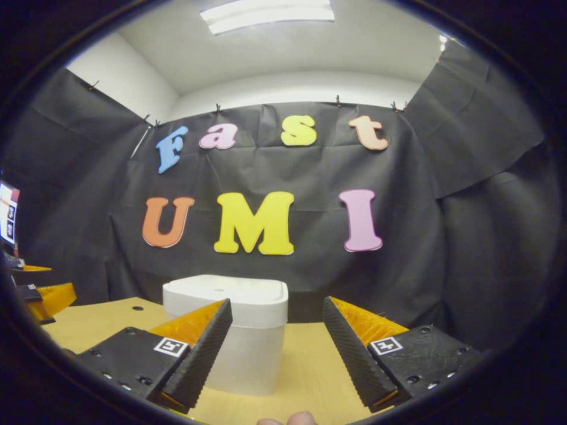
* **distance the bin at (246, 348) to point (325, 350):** 374 mm.
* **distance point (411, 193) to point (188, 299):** 940 mm.
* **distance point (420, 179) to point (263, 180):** 785 mm.
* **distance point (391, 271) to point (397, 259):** 66 mm.
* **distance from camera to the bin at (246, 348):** 228 mm.
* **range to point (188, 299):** 233 mm.
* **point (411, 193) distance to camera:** 738 mm.
